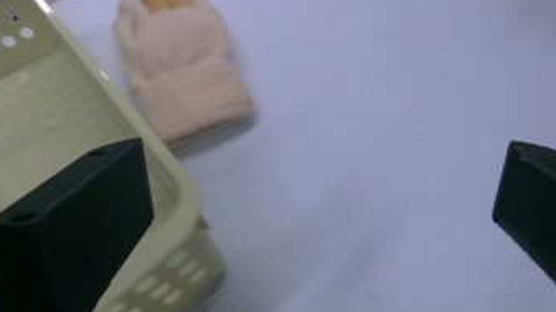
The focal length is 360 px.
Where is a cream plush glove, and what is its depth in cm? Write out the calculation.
Location: (182, 75)
Edge pixels: (125, 79), (228, 42)
Apparent size = √((228 − 125)² + (79 − 42)²) = 109 px
True size ≈ 8.0 cm
Distance = focal length × true size ÷ apparent size = 360 × 8.0 ÷ 109 = 26.4 cm
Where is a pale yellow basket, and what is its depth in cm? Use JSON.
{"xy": [38, 108], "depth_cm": 27.1}
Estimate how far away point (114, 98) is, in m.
0.161
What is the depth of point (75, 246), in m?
0.061
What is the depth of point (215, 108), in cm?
23.7
